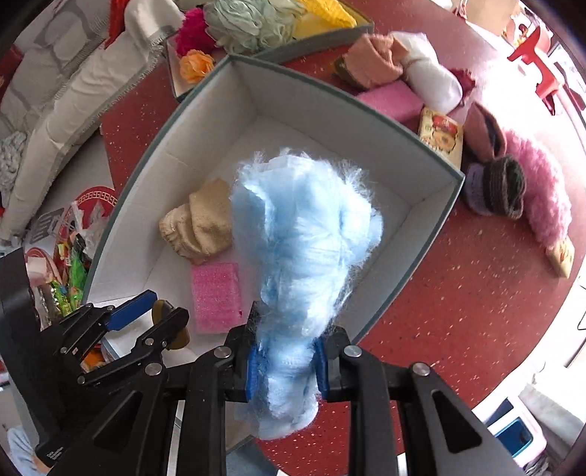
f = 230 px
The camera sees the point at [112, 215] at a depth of 0.156 m.
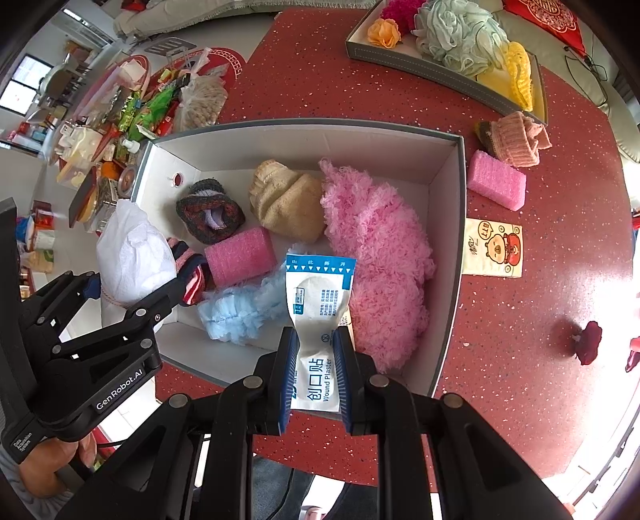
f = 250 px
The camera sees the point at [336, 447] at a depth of 0.235 m.
